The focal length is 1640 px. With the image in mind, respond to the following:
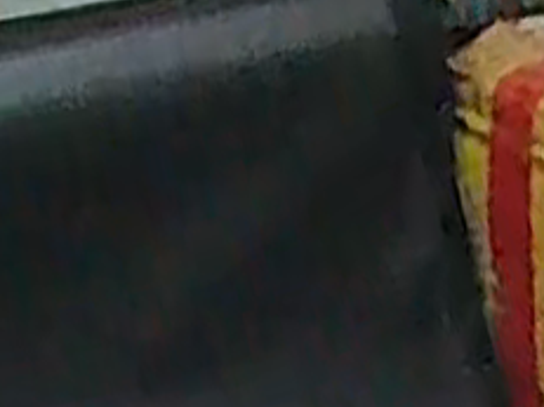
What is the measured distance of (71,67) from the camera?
2.534 feet

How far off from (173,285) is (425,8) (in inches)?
8.04

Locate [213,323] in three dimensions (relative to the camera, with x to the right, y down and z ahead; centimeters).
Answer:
(-3.2, 6.6, 90.3)

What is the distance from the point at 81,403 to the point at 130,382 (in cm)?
2.9

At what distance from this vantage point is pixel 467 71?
845mm

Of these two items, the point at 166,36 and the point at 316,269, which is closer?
the point at 166,36

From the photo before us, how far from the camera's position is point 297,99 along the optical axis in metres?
0.87

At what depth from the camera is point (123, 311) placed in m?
0.86

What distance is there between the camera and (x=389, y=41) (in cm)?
90.1

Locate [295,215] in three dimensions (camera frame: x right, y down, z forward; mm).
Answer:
(13, 6, 891)

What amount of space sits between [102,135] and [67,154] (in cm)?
2.2

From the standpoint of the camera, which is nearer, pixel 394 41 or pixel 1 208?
pixel 1 208

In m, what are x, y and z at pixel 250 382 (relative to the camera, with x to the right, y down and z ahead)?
(-0.012, 0.102, 0.929)

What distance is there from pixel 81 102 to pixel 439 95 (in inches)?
8.95

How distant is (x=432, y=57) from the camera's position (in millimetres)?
922

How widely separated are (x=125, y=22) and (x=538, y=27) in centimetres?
21.8

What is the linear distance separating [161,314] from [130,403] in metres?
0.06

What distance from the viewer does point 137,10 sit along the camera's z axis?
0.82m

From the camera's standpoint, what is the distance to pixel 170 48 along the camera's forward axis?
2.594 ft

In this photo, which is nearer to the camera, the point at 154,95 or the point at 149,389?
the point at 154,95

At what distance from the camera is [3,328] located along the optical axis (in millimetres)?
856
